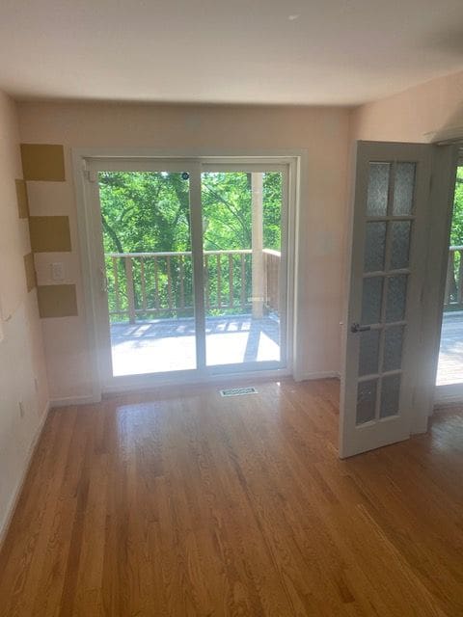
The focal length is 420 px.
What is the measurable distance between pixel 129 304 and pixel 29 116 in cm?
161

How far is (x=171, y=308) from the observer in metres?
3.74

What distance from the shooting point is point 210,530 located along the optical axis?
210 cm

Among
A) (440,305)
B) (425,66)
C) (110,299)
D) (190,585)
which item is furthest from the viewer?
(110,299)

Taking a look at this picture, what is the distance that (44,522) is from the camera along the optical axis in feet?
7.13

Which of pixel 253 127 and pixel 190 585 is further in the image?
pixel 253 127

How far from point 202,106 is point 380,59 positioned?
1.47 metres

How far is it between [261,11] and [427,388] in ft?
8.34

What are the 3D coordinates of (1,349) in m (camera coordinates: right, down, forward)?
(-1.24, 0.22, 2.24)

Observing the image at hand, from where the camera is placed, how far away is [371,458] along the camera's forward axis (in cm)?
268

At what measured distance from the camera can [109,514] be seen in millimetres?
2219

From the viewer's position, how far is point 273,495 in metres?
2.35

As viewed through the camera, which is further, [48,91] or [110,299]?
[110,299]

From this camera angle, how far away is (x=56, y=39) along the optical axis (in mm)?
1794

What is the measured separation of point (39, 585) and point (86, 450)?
1.07m

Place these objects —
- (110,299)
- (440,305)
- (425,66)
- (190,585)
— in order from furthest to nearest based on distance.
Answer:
(110,299)
(440,305)
(425,66)
(190,585)

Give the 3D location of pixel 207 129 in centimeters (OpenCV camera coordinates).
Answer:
(-19, -141, 329)

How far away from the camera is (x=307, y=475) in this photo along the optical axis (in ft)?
8.24

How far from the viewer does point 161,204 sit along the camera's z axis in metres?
3.48

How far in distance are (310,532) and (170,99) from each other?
287cm

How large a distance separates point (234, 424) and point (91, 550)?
4.49 feet

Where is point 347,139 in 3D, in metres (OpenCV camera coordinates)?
(0.99, -1.44, 3.54)
